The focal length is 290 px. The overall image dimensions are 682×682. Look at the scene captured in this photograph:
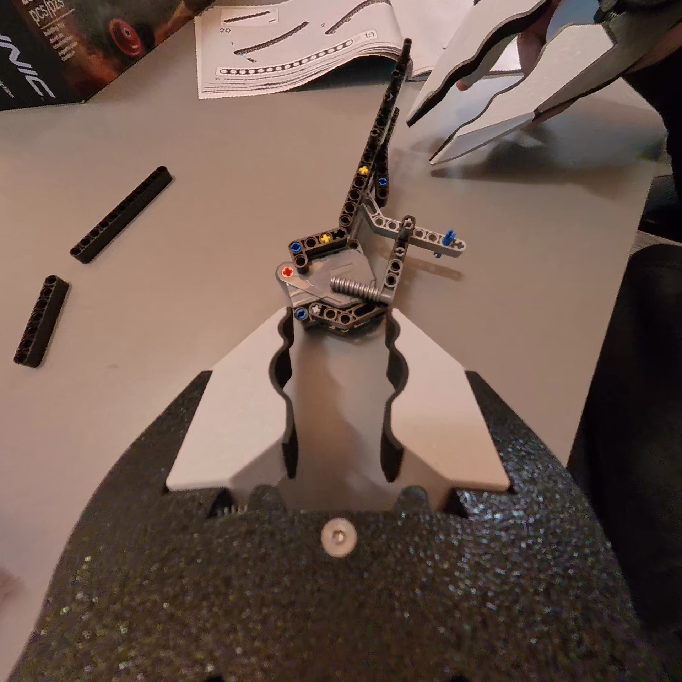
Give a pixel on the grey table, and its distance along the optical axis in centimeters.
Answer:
[184,206], 20.3 centimeters

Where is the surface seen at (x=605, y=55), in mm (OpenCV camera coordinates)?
(145, -156, 157)

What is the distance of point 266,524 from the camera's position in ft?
0.169

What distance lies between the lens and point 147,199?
20.1cm

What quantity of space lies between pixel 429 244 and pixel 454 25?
0.305 metres

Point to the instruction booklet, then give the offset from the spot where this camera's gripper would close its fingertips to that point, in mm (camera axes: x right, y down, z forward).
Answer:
(295,48), offset (-42, -254, 110)

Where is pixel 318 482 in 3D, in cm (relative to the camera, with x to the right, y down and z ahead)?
(-1.2, 7.2, 14.6)

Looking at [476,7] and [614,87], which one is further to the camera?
[614,87]

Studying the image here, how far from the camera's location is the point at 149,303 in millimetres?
176

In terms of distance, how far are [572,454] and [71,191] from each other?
15.10 inches

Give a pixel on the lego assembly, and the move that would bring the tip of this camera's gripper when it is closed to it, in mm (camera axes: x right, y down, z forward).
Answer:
[347,265], offset (3, -25, -4)

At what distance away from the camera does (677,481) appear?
0.150 metres

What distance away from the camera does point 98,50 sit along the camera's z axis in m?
0.228

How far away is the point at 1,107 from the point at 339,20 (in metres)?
0.286

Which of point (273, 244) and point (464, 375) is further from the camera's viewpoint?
point (273, 244)

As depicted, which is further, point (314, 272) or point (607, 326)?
point (607, 326)

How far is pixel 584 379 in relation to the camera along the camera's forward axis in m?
0.170

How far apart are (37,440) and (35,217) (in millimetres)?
152

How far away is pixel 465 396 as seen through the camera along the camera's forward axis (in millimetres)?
84

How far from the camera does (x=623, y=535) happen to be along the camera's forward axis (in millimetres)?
159
